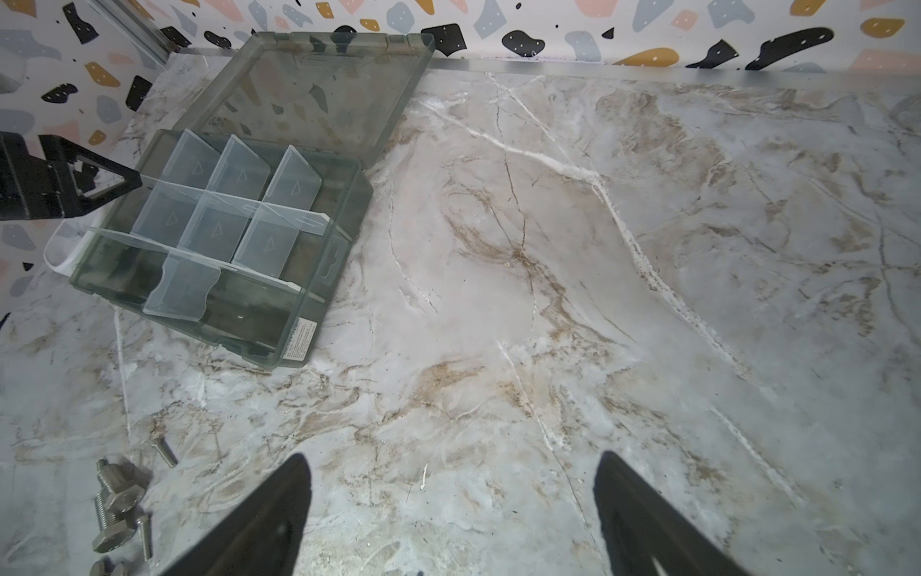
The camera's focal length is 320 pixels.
[request] Can you tell which is nearer the fingertips, the screw at (161,447) or the translucent grey plastic organiser box at (286,166)?
[reply] The translucent grey plastic organiser box
